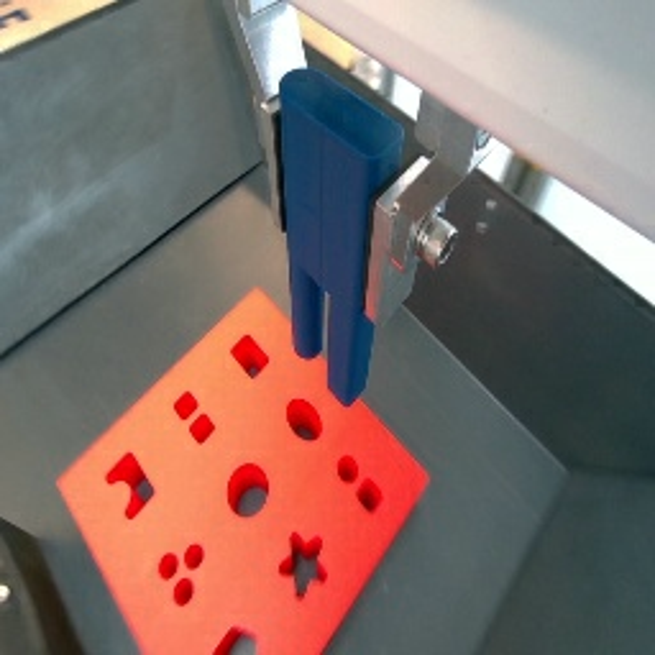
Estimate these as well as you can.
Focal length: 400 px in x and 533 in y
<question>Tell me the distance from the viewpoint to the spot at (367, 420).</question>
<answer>The spot at (367, 420) sits about 37.1 centimeters away.</answer>
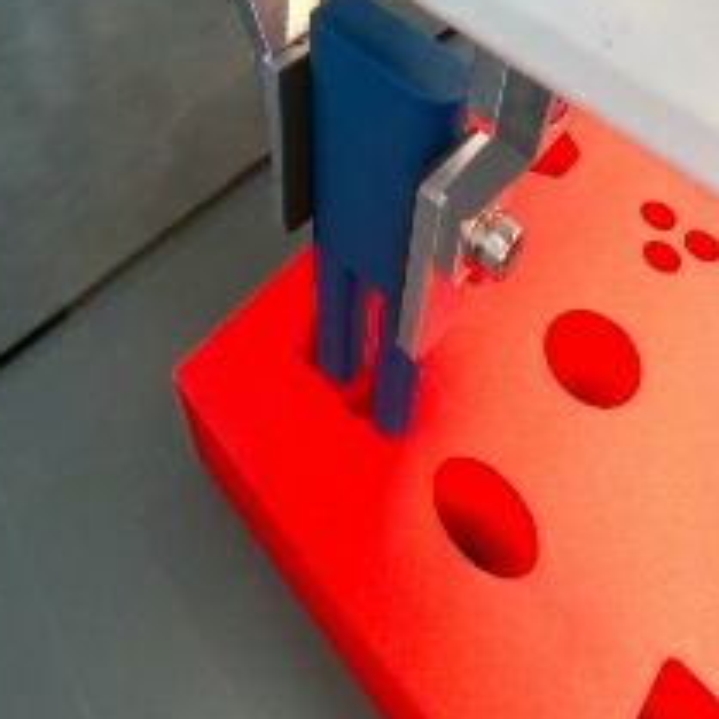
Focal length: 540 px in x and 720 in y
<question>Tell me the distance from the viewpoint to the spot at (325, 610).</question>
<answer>The spot at (325, 610) sits about 18.4 centimeters away.</answer>
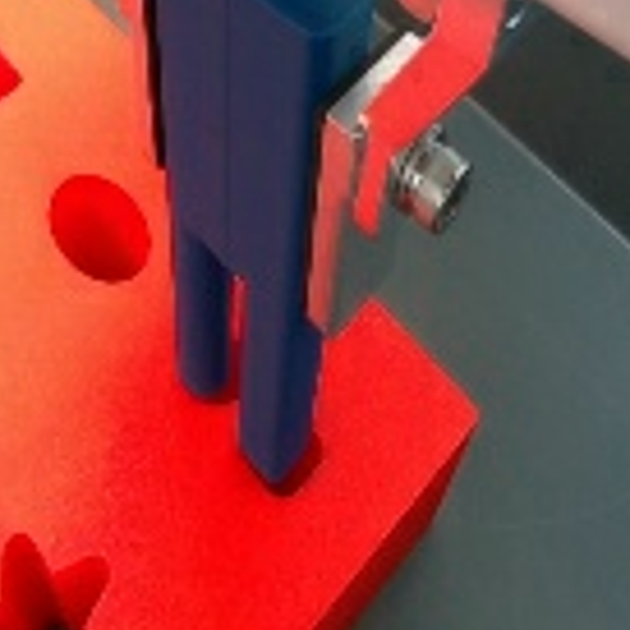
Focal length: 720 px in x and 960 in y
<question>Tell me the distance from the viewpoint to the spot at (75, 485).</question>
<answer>The spot at (75, 485) sits about 17.5 centimeters away.</answer>
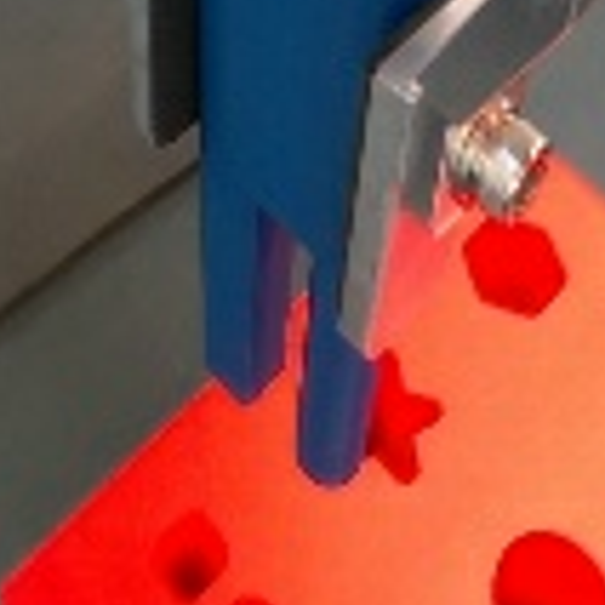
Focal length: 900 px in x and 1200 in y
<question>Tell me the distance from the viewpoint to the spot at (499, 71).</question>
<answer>The spot at (499, 71) sits about 11.0 centimeters away.</answer>
